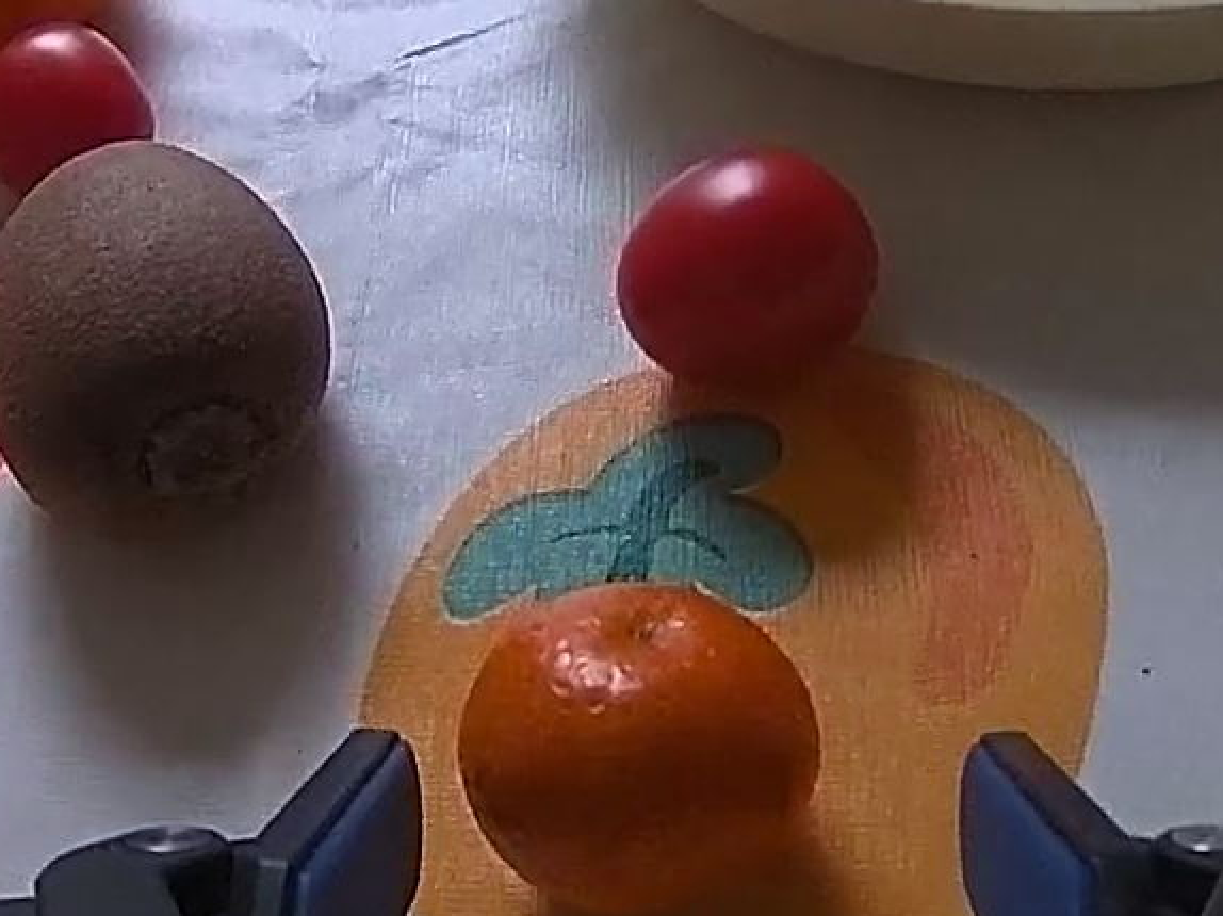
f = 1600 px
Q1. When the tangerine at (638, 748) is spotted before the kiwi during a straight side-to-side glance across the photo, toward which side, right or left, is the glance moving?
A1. left

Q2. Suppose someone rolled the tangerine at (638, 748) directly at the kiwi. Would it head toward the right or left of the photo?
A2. left

